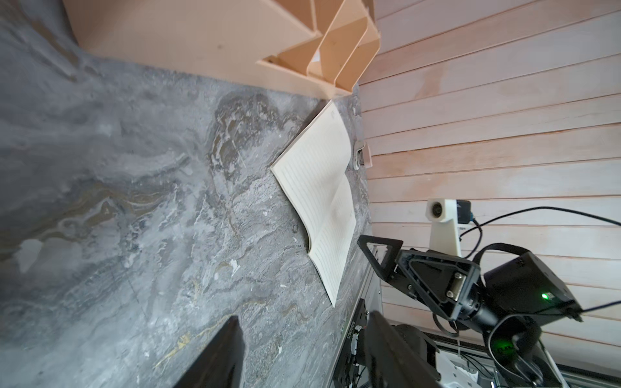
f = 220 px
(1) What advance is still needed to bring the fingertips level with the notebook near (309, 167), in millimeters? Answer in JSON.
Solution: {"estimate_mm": 217}
